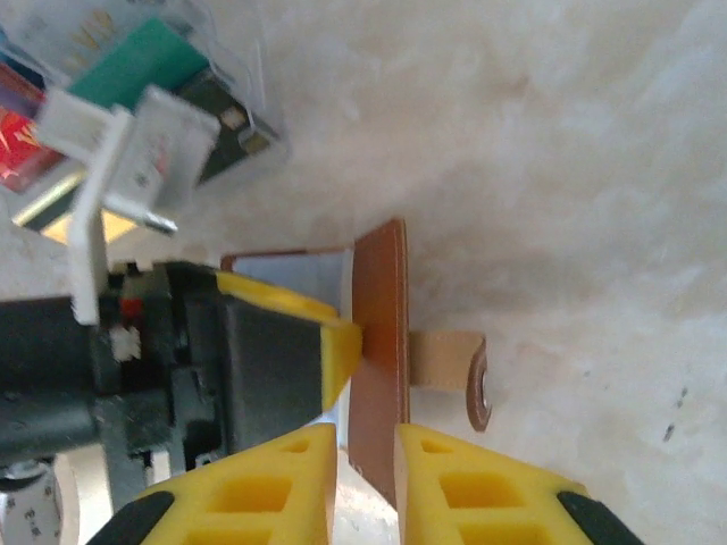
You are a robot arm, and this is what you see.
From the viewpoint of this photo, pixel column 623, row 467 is seventeen centimetres away.
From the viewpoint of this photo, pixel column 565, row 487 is six centimetres away.
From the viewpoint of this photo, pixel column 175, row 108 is fourteen centimetres away.
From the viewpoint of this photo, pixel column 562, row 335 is eighteen centimetres away.
